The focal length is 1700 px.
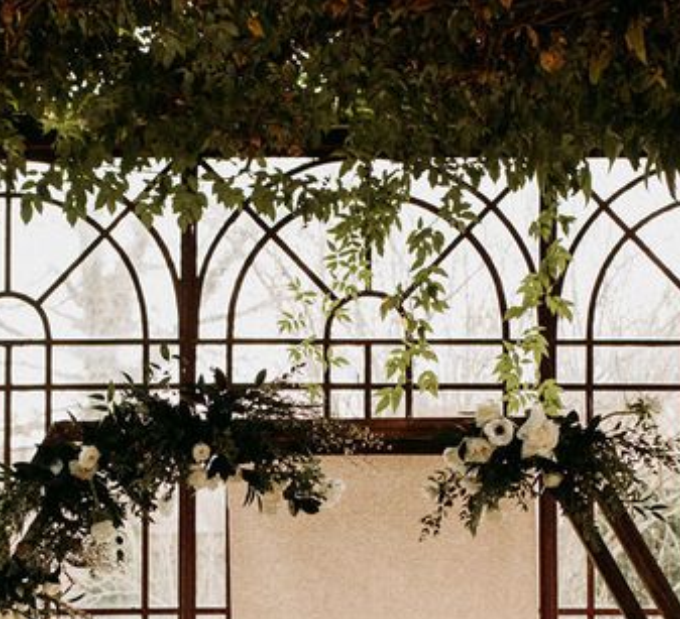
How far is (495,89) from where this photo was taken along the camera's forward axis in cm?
406

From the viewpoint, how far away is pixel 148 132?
4.80m

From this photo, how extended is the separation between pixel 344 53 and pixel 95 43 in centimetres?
64

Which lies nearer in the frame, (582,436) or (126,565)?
(582,436)

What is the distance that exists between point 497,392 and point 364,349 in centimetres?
45

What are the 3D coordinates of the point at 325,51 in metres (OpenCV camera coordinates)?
(-0.03, -0.60, 4.05)

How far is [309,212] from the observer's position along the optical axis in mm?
5251

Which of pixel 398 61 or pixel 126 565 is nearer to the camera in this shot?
pixel 398 61

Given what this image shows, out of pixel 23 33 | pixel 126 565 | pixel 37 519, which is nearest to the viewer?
pixel 23 33

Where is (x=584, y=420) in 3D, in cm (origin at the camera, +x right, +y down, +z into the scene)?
(79, 36, 555)

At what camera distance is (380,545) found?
4728 millimetres

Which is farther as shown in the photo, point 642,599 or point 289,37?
point 642,599

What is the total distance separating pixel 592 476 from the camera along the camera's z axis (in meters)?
4.52

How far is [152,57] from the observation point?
4.60 meters

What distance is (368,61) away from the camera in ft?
13.7

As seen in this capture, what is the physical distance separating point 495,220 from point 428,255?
26 cm

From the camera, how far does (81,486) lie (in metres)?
4.44

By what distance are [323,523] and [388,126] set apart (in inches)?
45.6

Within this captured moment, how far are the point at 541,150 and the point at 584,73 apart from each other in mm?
632

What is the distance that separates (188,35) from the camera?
13.4ft

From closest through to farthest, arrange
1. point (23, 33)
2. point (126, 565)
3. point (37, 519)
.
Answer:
point (23, 33)
point (37, 519)
point (126, 565)

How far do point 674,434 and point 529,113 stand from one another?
1668 millimetres

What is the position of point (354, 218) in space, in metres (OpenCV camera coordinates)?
(0.04, -0.28, 5.28)
